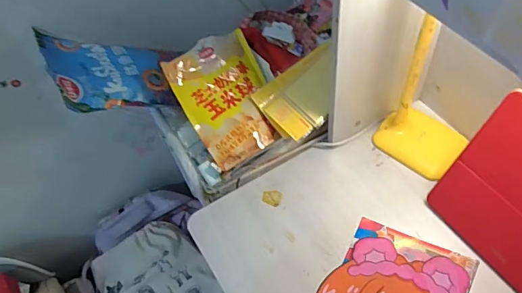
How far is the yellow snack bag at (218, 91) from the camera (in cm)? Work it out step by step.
Endpoints: (197, 43), (257, 154)
Real span: about 22.3 cm
Span in pixels = sqrt((257 - 197)^2 + (154 - 43)^2) = 126 px
Focal length: about 410 px
Distance from the camera = focal length * real span / span in pixels = 410 * 22.3 / 126 = 72.6 cm
